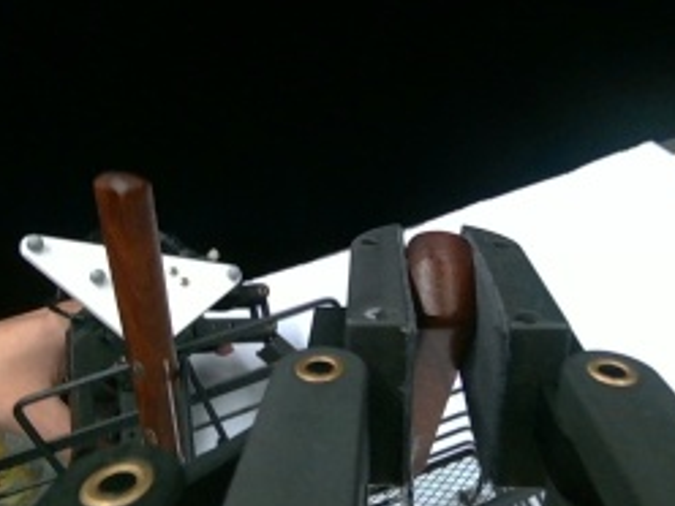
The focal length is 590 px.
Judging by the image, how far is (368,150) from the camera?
3.223 feet

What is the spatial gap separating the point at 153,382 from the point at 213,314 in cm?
19.1

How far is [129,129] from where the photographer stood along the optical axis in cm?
84.6

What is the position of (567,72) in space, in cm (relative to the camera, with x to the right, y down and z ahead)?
(40.9, -32.2, 101.6)

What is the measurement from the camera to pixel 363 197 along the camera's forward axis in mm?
1025

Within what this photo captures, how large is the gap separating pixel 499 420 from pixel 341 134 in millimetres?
900

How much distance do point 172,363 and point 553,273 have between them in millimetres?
301

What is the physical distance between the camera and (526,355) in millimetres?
74

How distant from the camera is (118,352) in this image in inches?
12.07

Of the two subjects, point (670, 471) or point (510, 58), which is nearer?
point (670, 471)

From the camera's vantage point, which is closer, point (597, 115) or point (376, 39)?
point (376, 39)

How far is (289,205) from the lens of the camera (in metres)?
0.99

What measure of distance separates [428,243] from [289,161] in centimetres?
86.1

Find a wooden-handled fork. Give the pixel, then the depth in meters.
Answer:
(436, 314), 0.093 meters

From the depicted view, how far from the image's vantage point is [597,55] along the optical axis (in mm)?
1017

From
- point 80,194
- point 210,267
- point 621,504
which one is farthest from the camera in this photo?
point 80,194

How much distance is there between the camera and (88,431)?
26.5 centimetres

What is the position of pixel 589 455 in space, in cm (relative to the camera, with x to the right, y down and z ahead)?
(2.6, 2.1, 6.0)
